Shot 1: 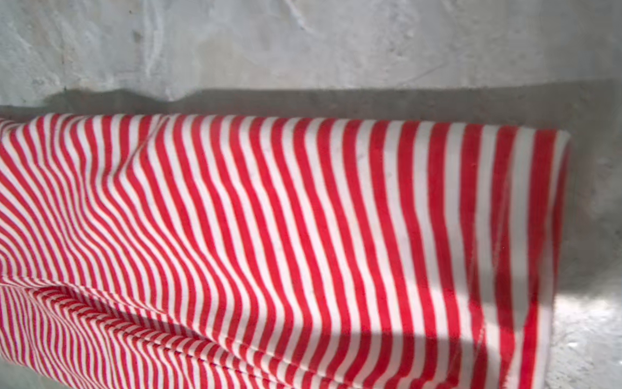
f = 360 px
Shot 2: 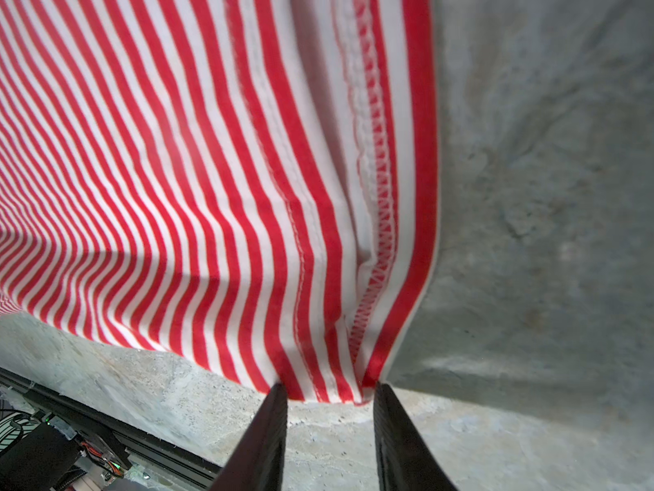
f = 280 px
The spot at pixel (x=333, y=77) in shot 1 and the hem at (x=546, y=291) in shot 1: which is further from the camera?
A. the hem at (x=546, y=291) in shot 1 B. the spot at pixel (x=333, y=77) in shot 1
B

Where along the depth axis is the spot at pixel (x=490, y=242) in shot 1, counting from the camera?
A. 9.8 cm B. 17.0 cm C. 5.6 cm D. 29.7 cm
A

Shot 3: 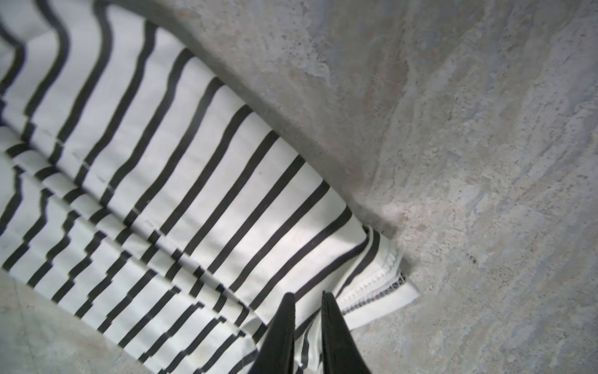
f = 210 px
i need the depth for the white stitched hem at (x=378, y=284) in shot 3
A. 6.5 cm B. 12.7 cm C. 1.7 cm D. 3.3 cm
B

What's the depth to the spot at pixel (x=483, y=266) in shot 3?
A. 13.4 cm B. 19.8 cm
A

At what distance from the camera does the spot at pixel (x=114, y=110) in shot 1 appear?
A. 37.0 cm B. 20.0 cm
B

